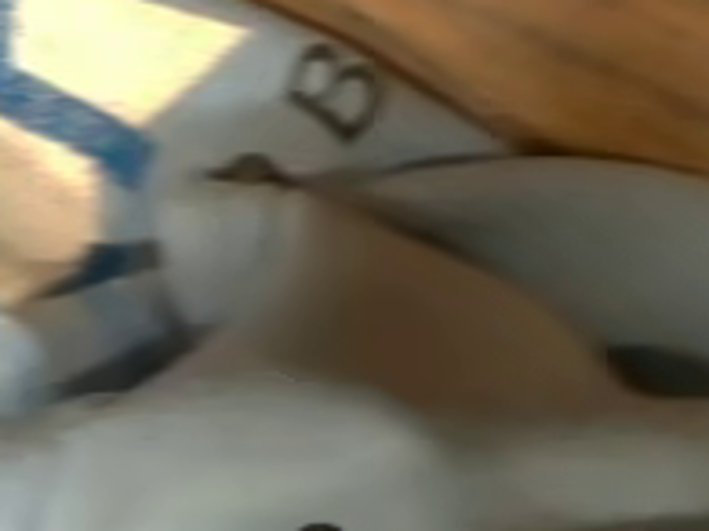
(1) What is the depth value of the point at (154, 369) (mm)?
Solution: 161 mm
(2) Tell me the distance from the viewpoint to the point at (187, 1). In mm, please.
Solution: 153 mm
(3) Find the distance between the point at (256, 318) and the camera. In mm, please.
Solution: 153 mm
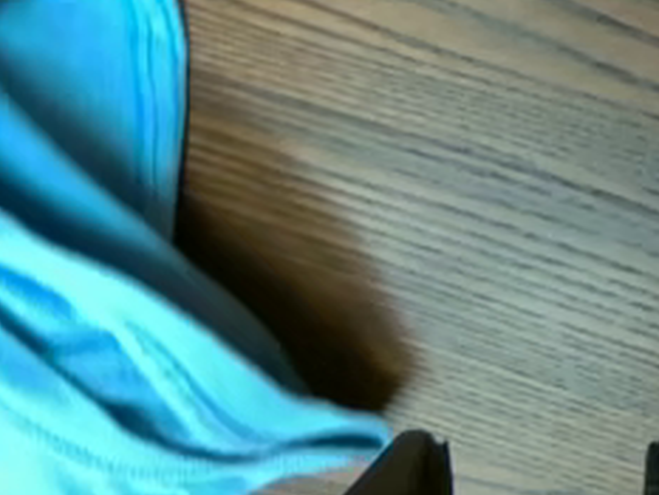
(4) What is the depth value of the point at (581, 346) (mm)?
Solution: 222 mm
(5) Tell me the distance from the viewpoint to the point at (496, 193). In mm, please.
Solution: 209 mm
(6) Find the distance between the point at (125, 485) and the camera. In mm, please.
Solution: 266 mm
